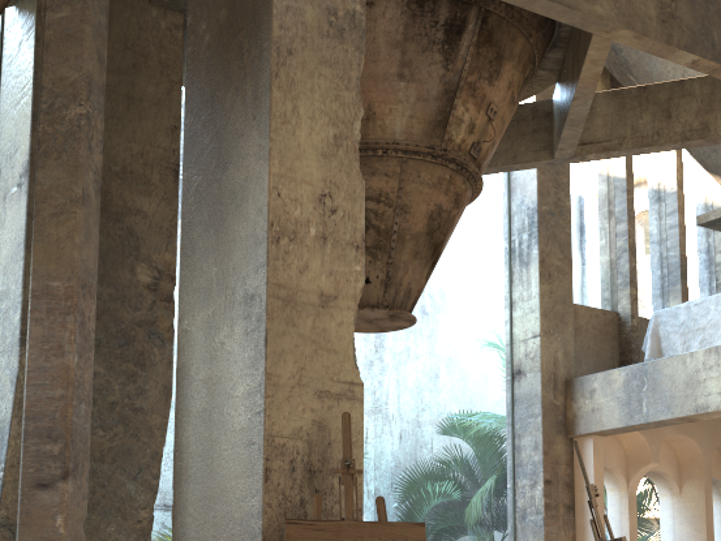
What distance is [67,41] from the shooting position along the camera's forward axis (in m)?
7.46

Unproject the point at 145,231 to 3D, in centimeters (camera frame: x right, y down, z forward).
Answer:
(-182, -33, 972)

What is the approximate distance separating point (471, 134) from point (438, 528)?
4670 centimetres

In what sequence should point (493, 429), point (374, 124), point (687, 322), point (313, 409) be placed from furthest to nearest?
point (493, 429)
point (687, 322)
point (374, 124)
point (313, 409)

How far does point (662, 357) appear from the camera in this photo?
13.3 meters

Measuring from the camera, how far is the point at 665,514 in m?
51.6

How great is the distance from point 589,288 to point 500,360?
24.8 feet

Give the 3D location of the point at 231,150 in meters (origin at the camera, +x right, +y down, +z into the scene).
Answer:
(-0.74, -0.68, 6.68)

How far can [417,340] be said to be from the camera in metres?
58.4

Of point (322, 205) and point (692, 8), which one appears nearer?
point (322, 205)

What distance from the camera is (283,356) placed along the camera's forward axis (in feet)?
19.7

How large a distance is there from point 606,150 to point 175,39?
14.6 ft

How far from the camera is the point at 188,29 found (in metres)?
7.48

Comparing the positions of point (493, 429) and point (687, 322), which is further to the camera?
point (493, 429)

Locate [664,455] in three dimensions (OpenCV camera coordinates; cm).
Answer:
(396, 243, 1523)

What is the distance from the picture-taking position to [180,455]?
661 cm

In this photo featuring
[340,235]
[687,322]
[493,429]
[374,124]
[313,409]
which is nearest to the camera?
[313,409]

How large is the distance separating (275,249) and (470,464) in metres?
49.3

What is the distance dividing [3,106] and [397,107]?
11.4 feet

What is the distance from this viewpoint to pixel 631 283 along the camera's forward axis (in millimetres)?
15373

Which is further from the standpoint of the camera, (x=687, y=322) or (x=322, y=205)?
(x=687, y=322)

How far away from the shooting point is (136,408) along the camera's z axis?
30.5 feet

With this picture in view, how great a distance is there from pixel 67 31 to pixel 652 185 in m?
50.1
